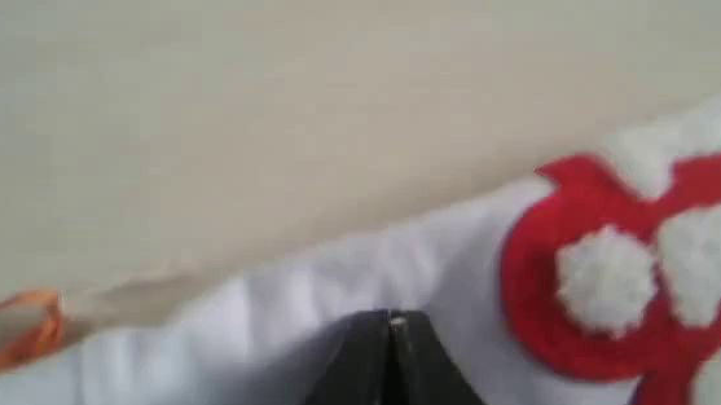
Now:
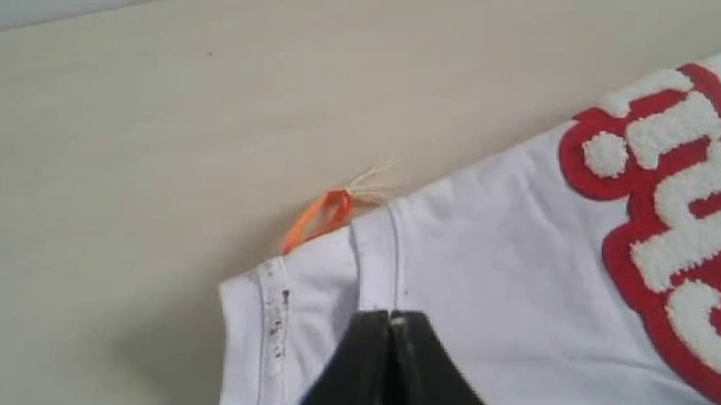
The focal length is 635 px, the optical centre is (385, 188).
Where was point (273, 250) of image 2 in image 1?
out of view
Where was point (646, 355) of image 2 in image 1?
out of view
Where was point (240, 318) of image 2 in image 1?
out of view
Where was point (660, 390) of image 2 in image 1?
out of view
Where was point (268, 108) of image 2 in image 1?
out of view
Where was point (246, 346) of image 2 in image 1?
out of view
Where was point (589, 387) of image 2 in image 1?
out of view
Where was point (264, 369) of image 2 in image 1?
out of view
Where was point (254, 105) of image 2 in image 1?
out of view
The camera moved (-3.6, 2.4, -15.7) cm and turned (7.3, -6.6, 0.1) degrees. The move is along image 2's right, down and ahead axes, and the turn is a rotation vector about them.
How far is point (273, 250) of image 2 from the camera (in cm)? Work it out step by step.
In image 1: out of view, so can't triangulate
Depth ≈ 30.1 cm
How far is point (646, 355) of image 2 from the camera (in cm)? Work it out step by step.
In image 1: out of view, so can't triangulate
Depth ≈ 27.9 cm
